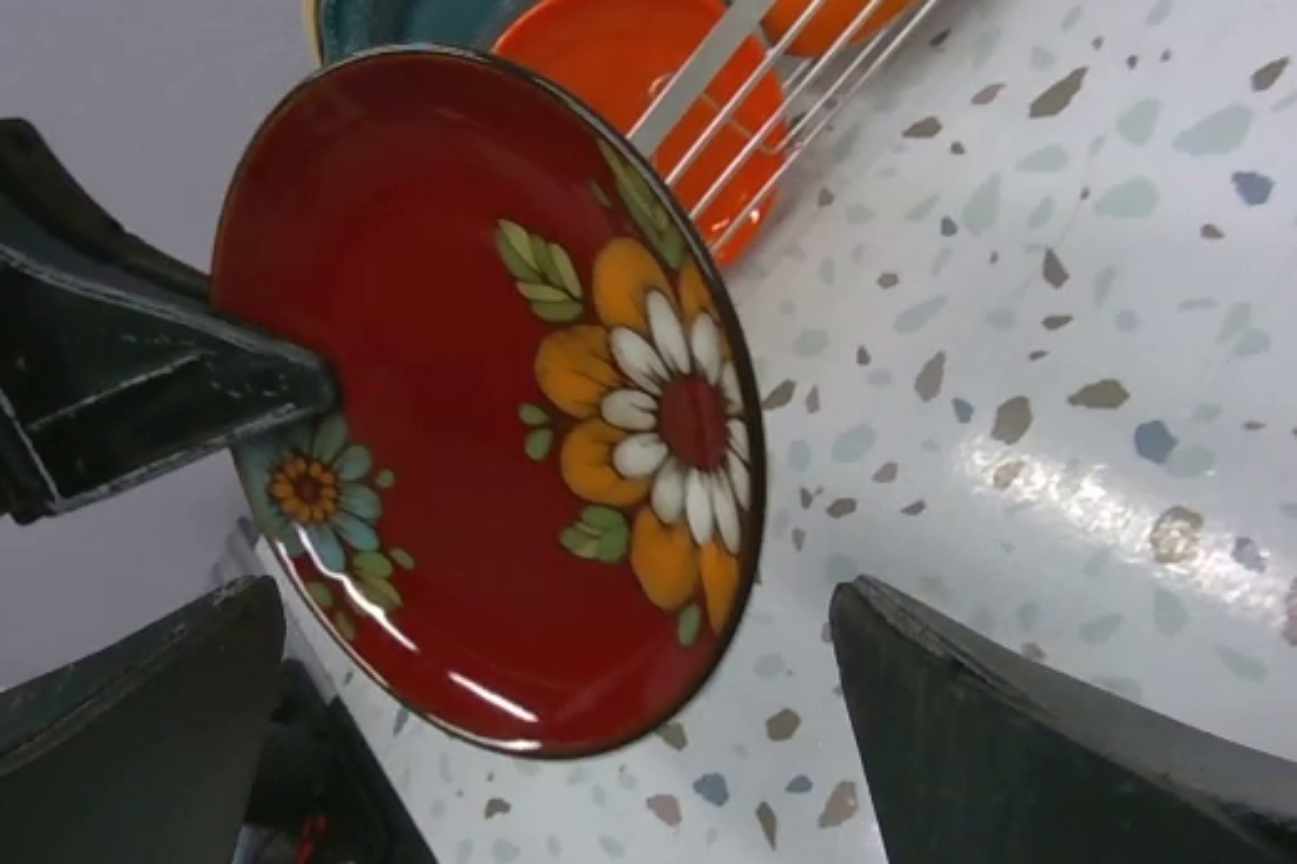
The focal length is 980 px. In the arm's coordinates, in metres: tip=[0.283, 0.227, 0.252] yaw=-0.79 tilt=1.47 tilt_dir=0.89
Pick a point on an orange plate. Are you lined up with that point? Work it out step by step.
Orange plate: at (611, 38)
Going straight down, the gripper lands at: (733, 665)
Offset right in the picture ≈ -0.080 m
Offset up in the picture ≈ 0.326 m
Picture right, in the arm's axes = (cos(yaw), sin(yaw)) = (cos(-0.79), sin(-0.79)) = (0.704, -0.710)
Picture up, in the arm's axes = (-sin(yaw), cos(yaw)) = (0.710, 0.704)
Move = offset right × picture right + offset up × picture up = -0.080 × (0.704, -0.710) + 0.326 × (0.710, 0.704) = (0.175, 0.286) m
Target = tip + move = (0.283, 0.227) + (0.175, 0.286) = (0.458, 0.513) m
Distance to move = √(0.175² + 0.286²) = 0.335 m
Lined up (within 0.02 m)? 0.335 ≥ 0.02, so no
